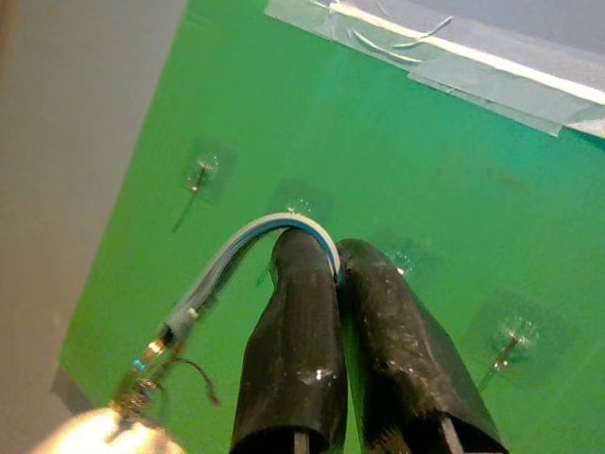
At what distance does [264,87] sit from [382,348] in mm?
313

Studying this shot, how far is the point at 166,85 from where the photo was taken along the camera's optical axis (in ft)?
1.285

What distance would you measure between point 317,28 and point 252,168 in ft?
0.418

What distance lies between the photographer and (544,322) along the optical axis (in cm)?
23.9

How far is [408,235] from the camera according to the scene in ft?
0.913

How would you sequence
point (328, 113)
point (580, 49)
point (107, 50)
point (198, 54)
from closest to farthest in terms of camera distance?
point (580, 49) → point (328, 113) → point (198, 54) → point (107, 50)

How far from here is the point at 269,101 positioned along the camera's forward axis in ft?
1.099

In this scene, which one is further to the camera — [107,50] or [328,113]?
[107,50]

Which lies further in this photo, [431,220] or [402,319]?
[431,220]

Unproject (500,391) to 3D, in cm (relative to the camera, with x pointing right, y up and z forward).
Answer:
(13.2, -10.9, 24.9)

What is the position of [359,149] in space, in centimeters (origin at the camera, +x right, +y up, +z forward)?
(4.7, 5.6, 29.7)

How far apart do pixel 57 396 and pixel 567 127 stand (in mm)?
606

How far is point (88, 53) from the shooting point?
461 millimetres

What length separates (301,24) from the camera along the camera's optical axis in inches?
12.69

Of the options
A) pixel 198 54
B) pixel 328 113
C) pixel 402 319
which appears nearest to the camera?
pixel 402 319

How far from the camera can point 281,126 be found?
0.329 m

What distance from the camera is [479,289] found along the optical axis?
0.256m

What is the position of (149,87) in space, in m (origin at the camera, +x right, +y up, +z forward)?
(-0.156, 0.143, 0.408)

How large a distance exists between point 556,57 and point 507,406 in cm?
22.5

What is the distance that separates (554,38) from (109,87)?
1.406 feet

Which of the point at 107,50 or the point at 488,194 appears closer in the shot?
the point at 488,194

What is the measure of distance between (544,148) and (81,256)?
1.560 feet

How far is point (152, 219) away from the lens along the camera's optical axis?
1.307 feet
